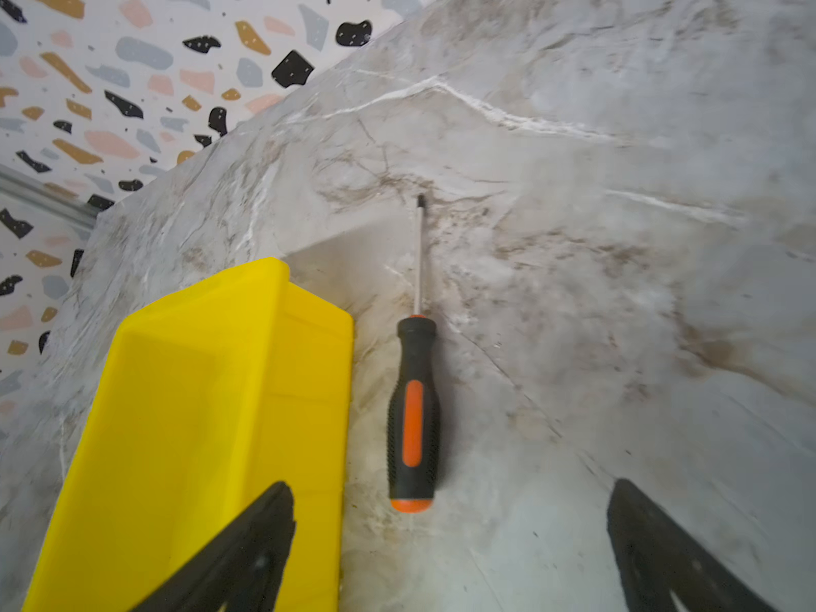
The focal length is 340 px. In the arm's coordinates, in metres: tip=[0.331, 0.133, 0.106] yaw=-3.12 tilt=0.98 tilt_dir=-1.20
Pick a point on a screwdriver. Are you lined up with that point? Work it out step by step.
Screwdriver: at (413, 411)
Where the gripper would land if it went straight down: (533, 486)
Error right in the image ~ -0.053 m
Error up in the image ~ 0.034 m
Image right, in the arm's axes = (cos(yaw), sin(yaw)) = (cos(-3.12), sin(-3.12)) = (-1.000, -0.022)
Image up, in the arm's axes = (-sin(yaw), cos(yaw)) = (0.022, -1.000)
Move = error right * image right + error up * image up = -0.053 * (-1.000, -0.022) + 0.034 * (0.022, -1.000) = (0.054, -0.033) m
New position = tip + move = (0.331, 0.133) + (0.054, -0.033) = (0.385, 0.100) m
Length of the move = sqrt(0.054**2 + (-0.033)**2) = 0.063 m
Lined up (within 0.02 m)? 0.063 >= 0.02, so no
